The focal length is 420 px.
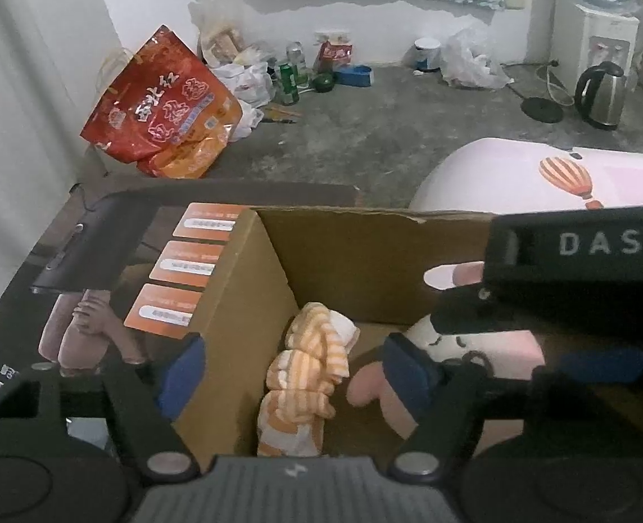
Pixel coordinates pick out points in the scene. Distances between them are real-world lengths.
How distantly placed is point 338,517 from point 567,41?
1.716 meters

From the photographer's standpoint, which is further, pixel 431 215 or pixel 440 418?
pixel 431 215

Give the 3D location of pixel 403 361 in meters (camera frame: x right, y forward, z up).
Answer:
(0.024, 0.117, -0.029)

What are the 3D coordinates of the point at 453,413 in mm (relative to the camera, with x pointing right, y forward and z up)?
(27, 78, -31)

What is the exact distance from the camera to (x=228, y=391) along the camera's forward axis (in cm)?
22.7

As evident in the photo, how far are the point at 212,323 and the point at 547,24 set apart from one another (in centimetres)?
175.3

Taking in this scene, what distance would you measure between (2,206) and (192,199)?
0.820m

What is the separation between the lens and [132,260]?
0.468m

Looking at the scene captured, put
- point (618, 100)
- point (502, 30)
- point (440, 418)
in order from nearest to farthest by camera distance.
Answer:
point (440, 418)
point (618, 100)
point (502, 30)

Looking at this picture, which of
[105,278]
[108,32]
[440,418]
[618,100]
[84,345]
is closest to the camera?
[440,418]

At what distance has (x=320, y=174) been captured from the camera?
3.915ft

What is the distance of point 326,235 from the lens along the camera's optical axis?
0.260 m

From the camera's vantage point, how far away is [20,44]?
891 mm

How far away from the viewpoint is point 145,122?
1121 millimetres

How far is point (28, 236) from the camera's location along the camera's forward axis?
1.023 m

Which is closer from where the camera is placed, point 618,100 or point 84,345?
point 84,345

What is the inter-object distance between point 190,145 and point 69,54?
0.496 m

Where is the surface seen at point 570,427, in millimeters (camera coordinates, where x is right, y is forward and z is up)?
(48, 66, -32)

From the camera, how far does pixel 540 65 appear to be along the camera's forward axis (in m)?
1.440

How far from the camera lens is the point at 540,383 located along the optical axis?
86mm

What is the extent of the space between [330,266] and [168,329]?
208mm

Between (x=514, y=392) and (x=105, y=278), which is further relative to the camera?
(x=105, y=278)

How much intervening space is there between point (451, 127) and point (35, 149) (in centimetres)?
131.2
